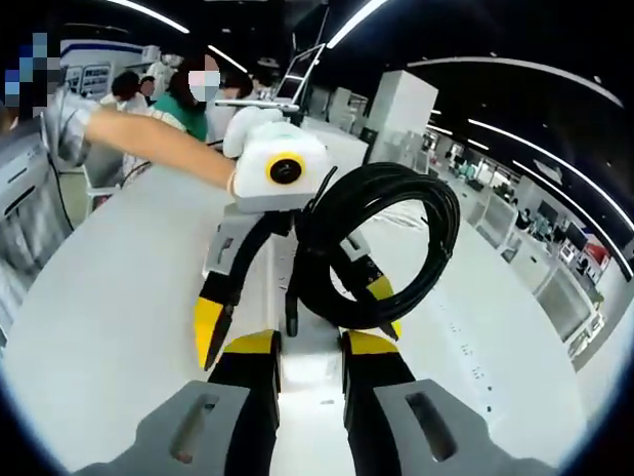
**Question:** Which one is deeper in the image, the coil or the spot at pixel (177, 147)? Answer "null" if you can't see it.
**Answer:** The farther one is the spot at pixel (177, 147).

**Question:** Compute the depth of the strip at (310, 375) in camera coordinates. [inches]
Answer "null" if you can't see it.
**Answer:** 4.3 inches, roughly.

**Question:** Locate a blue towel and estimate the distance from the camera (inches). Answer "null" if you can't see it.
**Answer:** null

